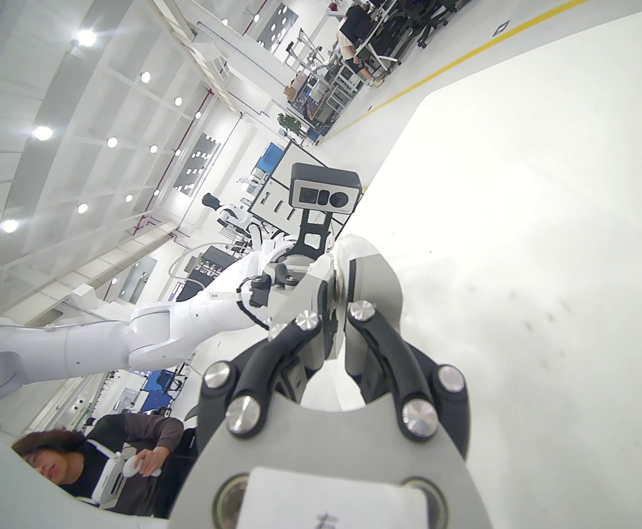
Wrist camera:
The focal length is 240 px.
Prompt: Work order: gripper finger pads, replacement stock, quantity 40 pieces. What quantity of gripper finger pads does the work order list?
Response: The work order lists 40 pieces.

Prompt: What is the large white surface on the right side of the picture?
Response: A tabletop

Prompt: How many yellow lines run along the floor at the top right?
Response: One

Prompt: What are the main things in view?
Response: A gripper, a white robot arm, a white table, a seated person, ceiling lights

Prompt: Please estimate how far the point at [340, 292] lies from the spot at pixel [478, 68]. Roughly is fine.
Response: Approx. 2.5 metres.

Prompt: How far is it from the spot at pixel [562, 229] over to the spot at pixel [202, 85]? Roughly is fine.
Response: Approx. 6.8 metres.

